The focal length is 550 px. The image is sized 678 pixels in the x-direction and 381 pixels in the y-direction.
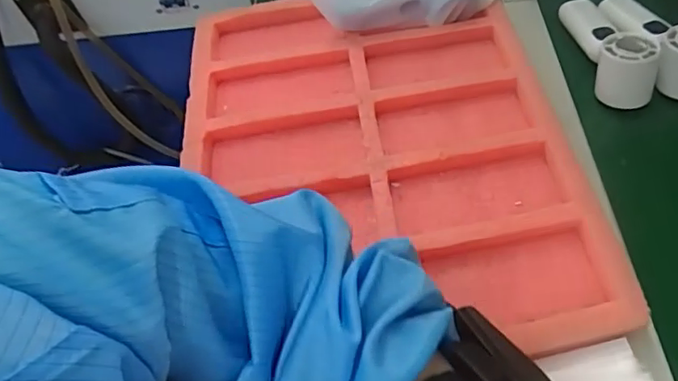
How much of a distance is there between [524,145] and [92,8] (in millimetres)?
595

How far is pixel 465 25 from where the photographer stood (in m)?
0.544

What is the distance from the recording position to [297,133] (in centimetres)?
52.2

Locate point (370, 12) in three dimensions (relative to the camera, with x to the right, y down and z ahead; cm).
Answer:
(3.4, -18.3, 55.2)

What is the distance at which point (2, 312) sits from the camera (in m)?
0.198

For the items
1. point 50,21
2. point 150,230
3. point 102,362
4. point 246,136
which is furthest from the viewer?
point 50,21

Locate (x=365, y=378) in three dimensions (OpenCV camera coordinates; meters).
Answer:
(0.016, 0.094, 0.286)

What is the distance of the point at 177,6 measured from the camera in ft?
2.456

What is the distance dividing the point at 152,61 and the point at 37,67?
141mm

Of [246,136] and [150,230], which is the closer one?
[150,230]

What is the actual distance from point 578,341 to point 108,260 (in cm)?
28.7

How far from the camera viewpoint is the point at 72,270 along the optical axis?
0.234 metres

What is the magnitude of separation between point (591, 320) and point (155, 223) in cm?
27.8

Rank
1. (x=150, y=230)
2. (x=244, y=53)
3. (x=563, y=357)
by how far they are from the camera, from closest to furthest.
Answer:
(x=150, y=230), (x=563, y=357), (x=244, y=53)

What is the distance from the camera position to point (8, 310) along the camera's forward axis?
0.201 metres

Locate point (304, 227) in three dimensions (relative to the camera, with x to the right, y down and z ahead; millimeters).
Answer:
(-17, 20, 319)

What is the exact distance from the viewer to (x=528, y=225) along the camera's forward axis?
0.406 meters

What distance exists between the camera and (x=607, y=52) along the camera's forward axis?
477 mm

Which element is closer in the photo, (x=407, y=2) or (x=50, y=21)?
(x=407, y=2)

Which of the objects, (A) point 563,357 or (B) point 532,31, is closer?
(A) point 563,357

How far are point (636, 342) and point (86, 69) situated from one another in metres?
0.759

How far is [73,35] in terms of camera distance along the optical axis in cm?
77.2

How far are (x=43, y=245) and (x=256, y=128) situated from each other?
0.299m
